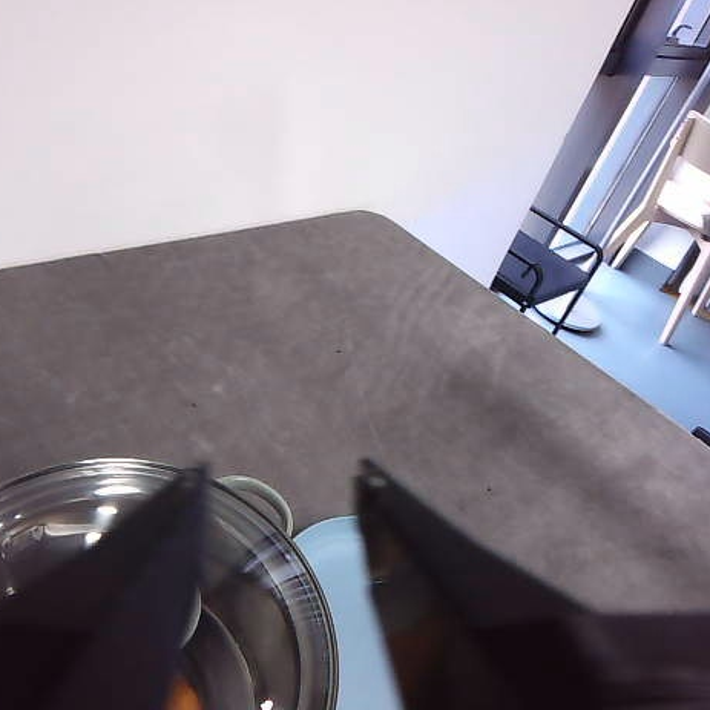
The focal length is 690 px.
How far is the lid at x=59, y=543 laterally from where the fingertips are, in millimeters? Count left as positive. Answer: 137
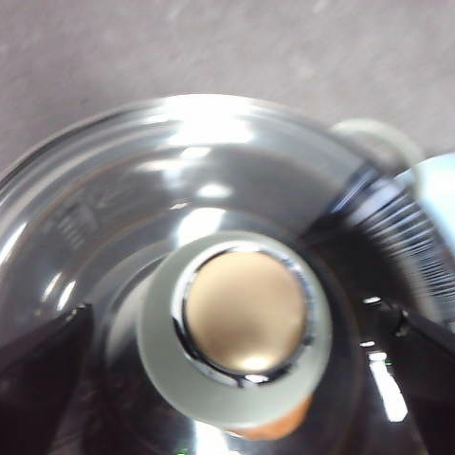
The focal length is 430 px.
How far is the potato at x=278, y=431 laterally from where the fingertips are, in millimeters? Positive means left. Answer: -15
